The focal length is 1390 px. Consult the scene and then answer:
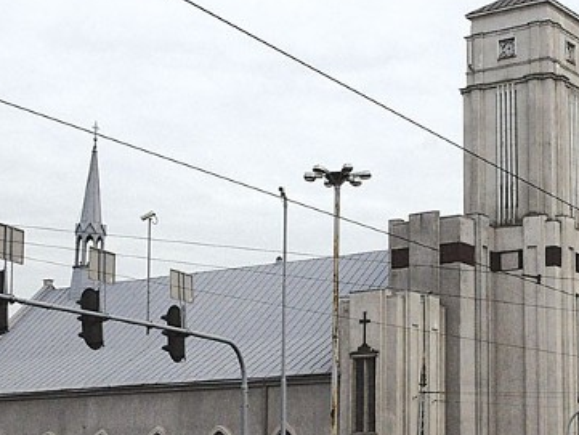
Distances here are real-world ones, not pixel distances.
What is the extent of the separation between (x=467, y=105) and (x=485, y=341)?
11.4 meters

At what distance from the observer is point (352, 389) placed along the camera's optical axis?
57450 millimetres

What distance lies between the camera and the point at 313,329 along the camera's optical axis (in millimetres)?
63839

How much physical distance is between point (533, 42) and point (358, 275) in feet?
44.9

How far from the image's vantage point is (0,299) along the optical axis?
1031 inches

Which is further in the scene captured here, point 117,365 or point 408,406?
point 117,365

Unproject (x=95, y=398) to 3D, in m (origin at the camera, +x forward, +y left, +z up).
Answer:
(68.28, 9.51, -8.89)

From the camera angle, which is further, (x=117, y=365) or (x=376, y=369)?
(x=117, y=365)

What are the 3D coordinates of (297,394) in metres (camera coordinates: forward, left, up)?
(60.31, -0.35, -7.68)

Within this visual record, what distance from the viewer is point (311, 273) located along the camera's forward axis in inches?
2688

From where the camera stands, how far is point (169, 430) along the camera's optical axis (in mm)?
64981

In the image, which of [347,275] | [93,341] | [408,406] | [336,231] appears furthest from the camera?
[347,275]

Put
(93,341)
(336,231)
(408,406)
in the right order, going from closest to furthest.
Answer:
(93,341) → (336,231) → (408,406)

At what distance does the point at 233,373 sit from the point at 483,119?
1629 cm

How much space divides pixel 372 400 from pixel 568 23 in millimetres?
20525

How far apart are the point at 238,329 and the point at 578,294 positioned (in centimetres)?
1670

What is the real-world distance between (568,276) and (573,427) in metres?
6.59

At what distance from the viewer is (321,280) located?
2655 inches

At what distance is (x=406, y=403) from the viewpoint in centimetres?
5633

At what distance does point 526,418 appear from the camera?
58.9 m

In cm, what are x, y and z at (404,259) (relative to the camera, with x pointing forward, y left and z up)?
(6164, -514, -185)

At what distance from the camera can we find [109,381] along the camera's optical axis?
68.0 m
